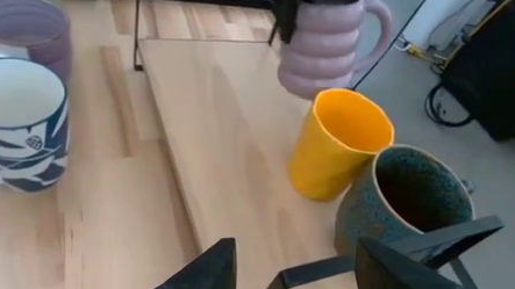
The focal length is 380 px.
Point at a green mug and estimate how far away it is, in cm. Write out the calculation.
Position in the image: (408, 200)
Endpoints: (338, 210), (454, 176)
Size in the image = √((454 − 338)² + (210 − 176)²) = 121 px
Physical size ≈ 11.2 cm
Distance from the camera = focal length × physical size / size in the image = 380 × 11.2 / 121 = 35.2 cm
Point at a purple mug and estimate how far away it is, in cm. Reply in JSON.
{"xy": [18, 22], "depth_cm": 39.2}
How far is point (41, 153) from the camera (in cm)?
33.3
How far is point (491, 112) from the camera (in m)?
2.115
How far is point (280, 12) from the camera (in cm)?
35.8
